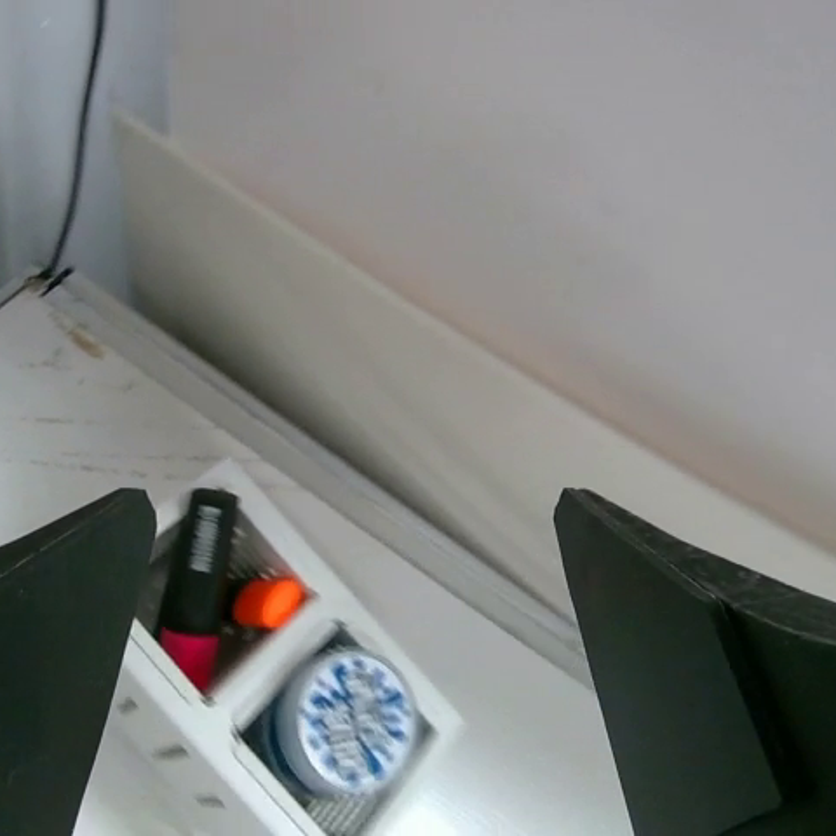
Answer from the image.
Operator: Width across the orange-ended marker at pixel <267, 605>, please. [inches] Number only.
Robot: 0.9
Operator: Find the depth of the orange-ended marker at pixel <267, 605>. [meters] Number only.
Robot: 0.342
